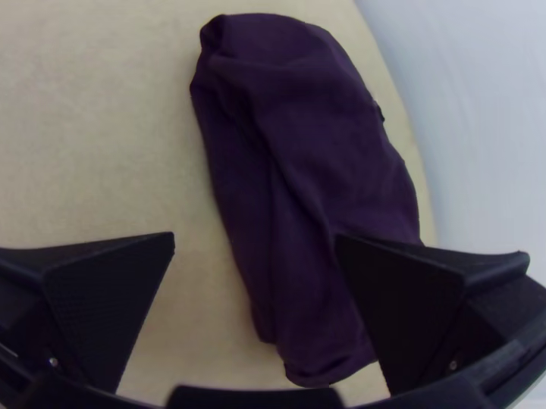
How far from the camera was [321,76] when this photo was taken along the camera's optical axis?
0.109 metres

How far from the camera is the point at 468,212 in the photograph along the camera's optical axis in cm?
36.5

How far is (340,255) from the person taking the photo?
0.102m

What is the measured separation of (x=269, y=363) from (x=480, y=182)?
0.405 m

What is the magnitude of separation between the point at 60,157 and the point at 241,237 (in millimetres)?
112

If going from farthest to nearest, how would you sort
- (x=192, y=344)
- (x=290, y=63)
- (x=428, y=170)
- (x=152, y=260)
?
(x=428, y=170), (x=192, y=344), (x=290, y=63), (x=152, y=260)

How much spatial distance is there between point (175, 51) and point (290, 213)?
137 mm

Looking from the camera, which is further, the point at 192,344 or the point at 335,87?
the point at 192,344

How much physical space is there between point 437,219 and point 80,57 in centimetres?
53.8

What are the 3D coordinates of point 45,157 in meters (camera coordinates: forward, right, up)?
(0.102, -0.126, 0.022)

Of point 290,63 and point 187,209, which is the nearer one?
point 290,63

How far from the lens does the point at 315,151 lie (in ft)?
0.375

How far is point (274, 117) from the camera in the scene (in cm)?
11.4

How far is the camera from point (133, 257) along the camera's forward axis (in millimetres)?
74

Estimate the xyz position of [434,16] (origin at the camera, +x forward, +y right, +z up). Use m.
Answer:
(0.256, 0.251, 0.269)

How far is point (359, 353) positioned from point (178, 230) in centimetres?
12.5

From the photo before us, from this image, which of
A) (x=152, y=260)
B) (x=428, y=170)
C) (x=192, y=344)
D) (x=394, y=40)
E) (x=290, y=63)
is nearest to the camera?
(x=152, y=260)

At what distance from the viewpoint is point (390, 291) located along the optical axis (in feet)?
0.232

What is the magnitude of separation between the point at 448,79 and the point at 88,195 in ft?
1.480

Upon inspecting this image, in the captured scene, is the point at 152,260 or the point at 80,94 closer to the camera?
the point at 152,260

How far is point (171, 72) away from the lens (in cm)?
14.8

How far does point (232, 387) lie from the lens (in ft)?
0.535

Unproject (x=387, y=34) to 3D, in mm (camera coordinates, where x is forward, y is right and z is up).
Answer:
(324, 192, 266)
